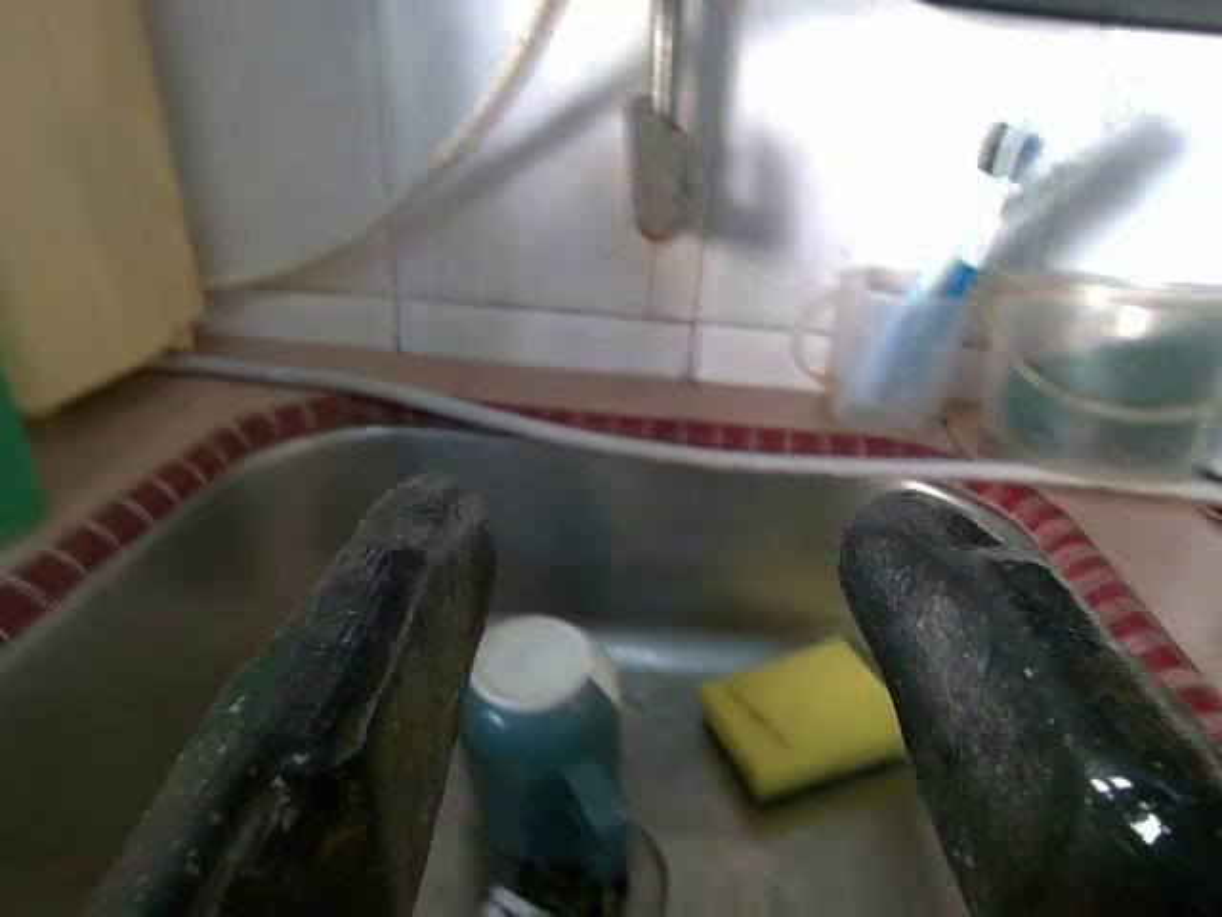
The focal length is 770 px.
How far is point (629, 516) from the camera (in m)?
0.434
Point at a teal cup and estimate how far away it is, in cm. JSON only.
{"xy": [545, 736], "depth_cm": 32.2}
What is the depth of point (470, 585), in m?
0.090
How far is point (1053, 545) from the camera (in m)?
0.344
